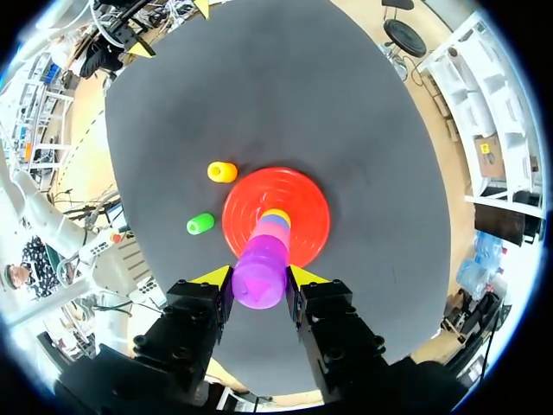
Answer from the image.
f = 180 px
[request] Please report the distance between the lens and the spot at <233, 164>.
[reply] About 29 centimetres.
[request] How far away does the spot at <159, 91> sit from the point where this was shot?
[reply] About 30 centimetres.
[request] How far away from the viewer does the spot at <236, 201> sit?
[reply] About 27 centimetres.
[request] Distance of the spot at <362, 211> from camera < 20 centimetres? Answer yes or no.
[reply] No.
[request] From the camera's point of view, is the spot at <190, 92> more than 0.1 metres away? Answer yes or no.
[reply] Yes.
